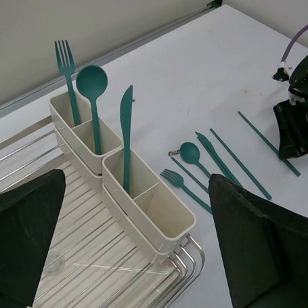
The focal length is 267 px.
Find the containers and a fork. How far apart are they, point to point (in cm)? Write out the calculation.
Containers: pixel (152, 200), depth ≈ 33.7 cm
Fork: pixel (69, 71), depth ≈ 38.0 cm
Gap in the image plane ≈ 21.2 cm
Depth gap = 38.0 − 33.7 = 4.3 cm
Distance = √(gap in the image plane² + depth gap²) = √(21.2² + 4.3²) = 21.6 cm
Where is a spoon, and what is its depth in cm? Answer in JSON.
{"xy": [92, 84], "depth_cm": 35.1}
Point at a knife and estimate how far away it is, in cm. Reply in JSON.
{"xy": [126, 132], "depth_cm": 32.6}
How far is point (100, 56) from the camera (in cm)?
72.9
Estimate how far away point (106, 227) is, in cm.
44.3
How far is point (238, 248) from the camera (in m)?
0.102
